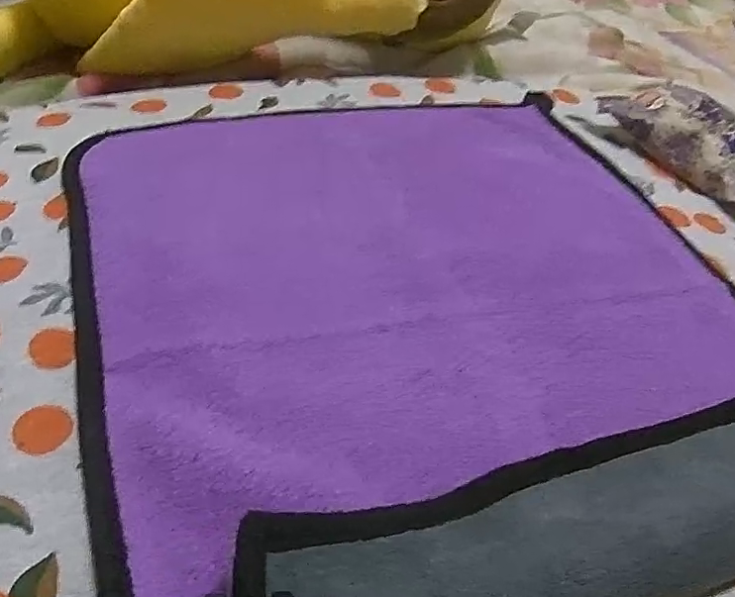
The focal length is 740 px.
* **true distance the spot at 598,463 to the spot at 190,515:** 0.13 m
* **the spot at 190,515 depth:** 0.20 m
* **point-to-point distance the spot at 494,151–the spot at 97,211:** 0.22 m
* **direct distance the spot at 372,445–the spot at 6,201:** 0.23 m
